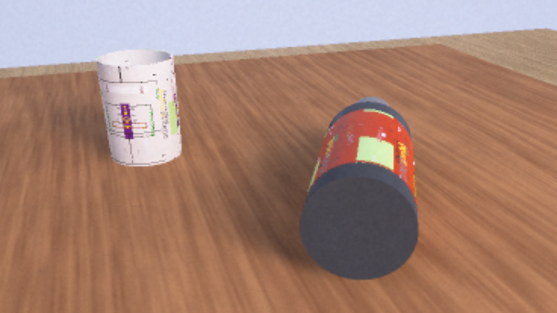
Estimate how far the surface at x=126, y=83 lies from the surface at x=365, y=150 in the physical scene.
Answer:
16.7 centimeters
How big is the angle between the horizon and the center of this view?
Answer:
23°
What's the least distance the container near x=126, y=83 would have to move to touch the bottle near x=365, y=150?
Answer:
10.5 centimeters
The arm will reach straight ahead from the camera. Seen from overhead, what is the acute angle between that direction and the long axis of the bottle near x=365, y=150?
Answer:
11°
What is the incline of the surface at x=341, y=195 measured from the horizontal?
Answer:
90°
